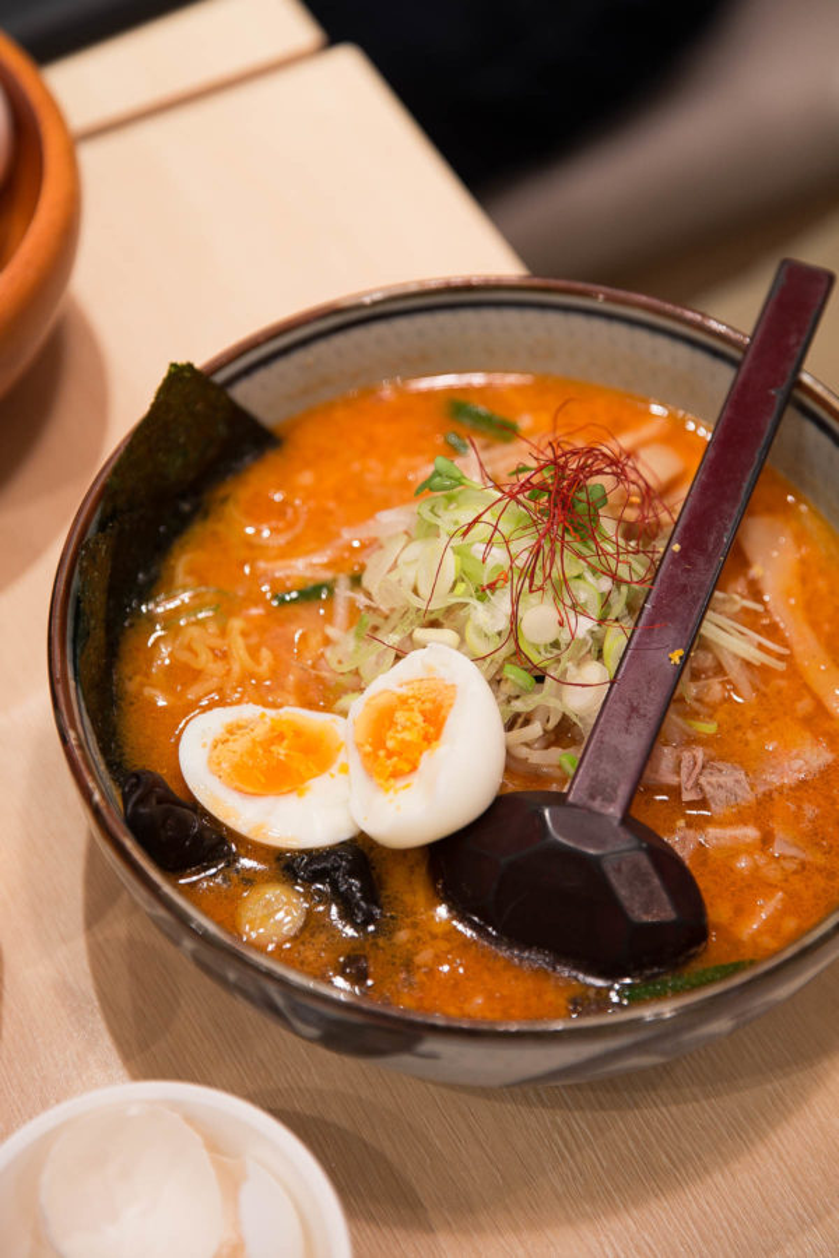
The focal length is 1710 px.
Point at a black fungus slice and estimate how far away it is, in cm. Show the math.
Pixel: (171, 826)
Edge pixels: (123, 783), (217, 868)
Span in pixels = sqrt((217 - 123)**2 + (868 - 783)**2) = 127 px
True span ~ 3.0 cm
Distance from the camera = focal length * true span / span in pixels = 1710 * 3.0 / 127 = 40.4 cm
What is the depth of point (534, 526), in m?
0.448
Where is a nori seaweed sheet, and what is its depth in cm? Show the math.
Pixel: (151, 520)
Edge pixels: (104, 758), (207, 378)
Span in pixels = sqrt((207 - 104)**2 + (758 - 378)**2) = 394 px
True span ~ 10.5 cm
Distance from the camera = focal length * true span / span in pixels = 1710 * 10.5 / 394 = 45.6 cm
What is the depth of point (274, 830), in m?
0.414
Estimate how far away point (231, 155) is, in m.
0.561
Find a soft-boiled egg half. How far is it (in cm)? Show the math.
Pixel: (424, 748)
Edge pixels: (397, 846), (450, 647)
Span in pixels = sqrt((450 - 397)**2 + (846 - 647)**2) = 206 px
True span ~ 4.9 cm
Distance from the camera = focal length * true span / span in pixels = 1710 * 4.9 / 206 = 40.7 cm
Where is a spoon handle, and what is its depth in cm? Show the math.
Pixel: (698, 544)
Edge pixels: (593, 808), (811, 267)
Span in pixels = sqrt((811 - 593)**2 + (808 - 267)**2) = 583 px
True span ~ 14.4 cm
Distance from the camera = focal length * true span / span in pixels = 1710 * 14.4 / 583 = 42.2 cm
